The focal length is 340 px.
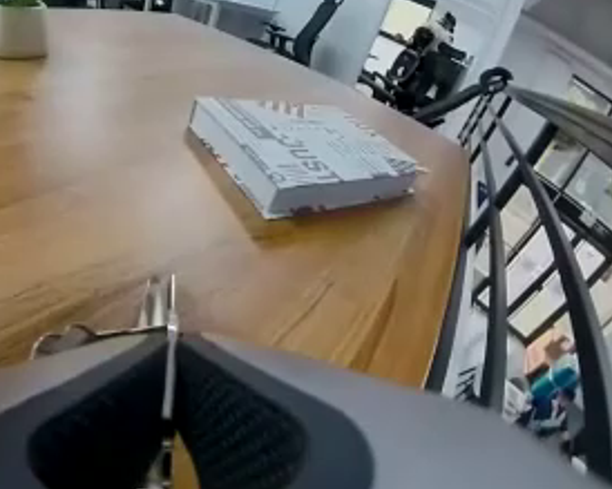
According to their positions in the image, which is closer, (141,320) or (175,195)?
(141,320)

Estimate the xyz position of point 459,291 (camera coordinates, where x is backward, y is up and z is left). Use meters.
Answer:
(-0.350, -0.049, -0.152)

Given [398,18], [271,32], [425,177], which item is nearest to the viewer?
[425,177]

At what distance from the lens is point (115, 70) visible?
0.385 m

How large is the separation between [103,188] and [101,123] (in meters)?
0.111

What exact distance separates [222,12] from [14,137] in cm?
304.5

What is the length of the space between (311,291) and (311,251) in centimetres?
4.3

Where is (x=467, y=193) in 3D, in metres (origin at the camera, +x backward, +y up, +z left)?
(-0.602, 0.079, -0.287)

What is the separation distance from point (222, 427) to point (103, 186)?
21.4 centimetres

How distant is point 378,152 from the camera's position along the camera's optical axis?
41.0 cm

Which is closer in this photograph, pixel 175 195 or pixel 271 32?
pixel 175 195

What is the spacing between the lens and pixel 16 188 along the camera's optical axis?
17.7cm

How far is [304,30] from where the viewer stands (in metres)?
2.526

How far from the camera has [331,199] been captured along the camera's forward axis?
12.93 inches

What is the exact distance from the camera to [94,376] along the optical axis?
0.074 metres

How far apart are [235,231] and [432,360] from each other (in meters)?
0.177

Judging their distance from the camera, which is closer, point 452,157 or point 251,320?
point 251,320

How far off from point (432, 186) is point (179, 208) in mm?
389

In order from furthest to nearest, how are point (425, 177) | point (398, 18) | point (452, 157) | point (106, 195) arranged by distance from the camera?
1. point (398, 18)
2. point (452, 157)
3. point (425, 177)
4. point (106, 195)

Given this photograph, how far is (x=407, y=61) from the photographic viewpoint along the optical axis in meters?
3.757

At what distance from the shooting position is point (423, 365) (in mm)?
250

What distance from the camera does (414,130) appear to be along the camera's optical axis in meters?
0.730

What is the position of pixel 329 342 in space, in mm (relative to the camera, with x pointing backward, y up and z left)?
(-227, -63, -16)
